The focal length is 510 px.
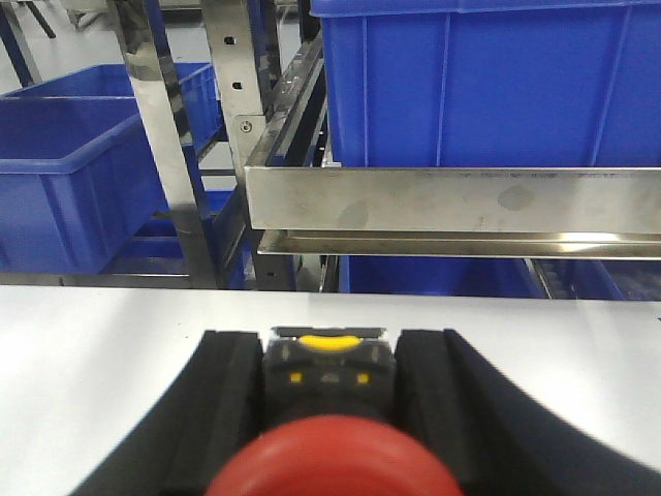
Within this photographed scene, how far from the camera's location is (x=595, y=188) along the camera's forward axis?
1.514ft

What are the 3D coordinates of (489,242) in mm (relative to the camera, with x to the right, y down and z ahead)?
(162, 11, 519)

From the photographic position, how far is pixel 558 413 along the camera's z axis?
0.46 metres

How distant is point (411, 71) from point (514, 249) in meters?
0.20

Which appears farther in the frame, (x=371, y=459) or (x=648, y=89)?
(x=648, y=89)

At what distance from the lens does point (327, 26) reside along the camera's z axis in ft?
1.40

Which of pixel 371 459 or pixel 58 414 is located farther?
pixel 58 414

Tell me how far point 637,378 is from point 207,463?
53.0 centimetres

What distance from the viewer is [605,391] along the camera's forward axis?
47.9 centimetres

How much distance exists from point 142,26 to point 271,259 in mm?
348

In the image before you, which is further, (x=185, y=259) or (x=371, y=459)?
(x=185, y=259)

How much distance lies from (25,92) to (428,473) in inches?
47.12

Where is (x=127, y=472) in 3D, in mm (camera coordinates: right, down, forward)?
(-28, 34, 72)

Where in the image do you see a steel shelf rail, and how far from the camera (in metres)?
(455, 203), 0.481 metres

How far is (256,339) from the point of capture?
11.2 centimetres

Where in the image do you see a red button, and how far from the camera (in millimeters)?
(329, 460), 72 millimeters

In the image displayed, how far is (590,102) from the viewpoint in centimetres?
43.4

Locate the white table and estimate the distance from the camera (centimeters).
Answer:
(103, 352), 54.2 centimeters

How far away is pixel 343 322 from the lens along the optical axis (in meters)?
0.56

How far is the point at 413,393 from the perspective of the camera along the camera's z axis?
98 mm
